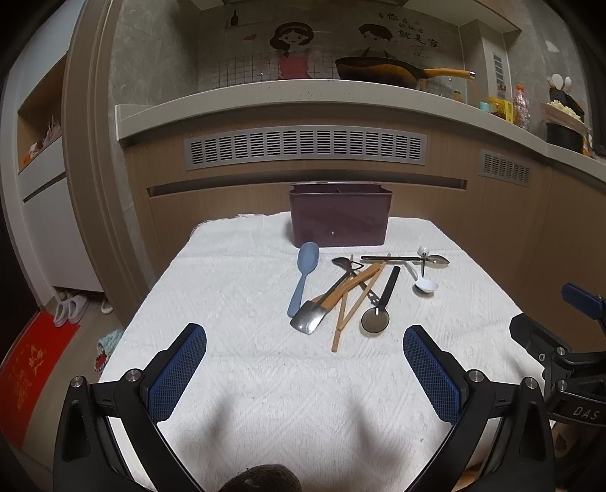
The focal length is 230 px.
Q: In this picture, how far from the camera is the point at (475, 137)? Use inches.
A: 17.5
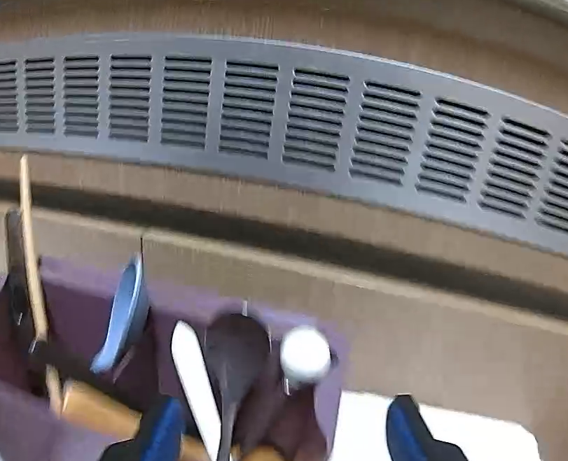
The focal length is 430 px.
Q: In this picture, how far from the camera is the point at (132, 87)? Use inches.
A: 9.5
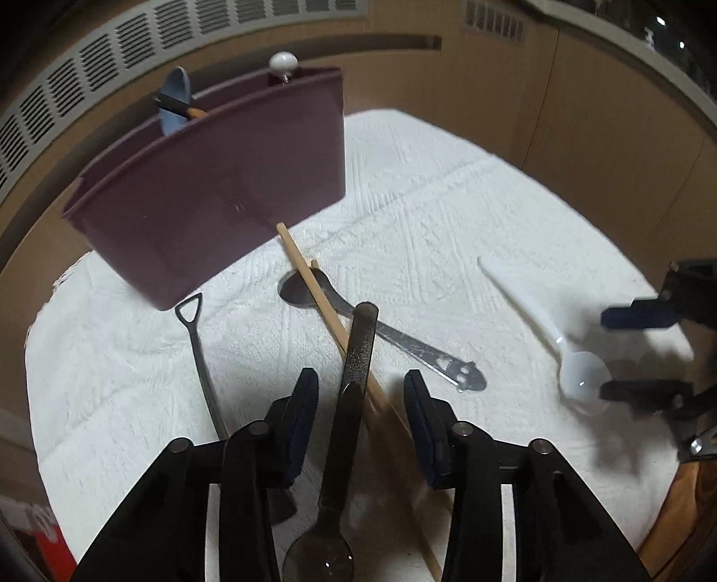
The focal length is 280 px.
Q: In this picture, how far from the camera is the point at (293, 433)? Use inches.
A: 3.1
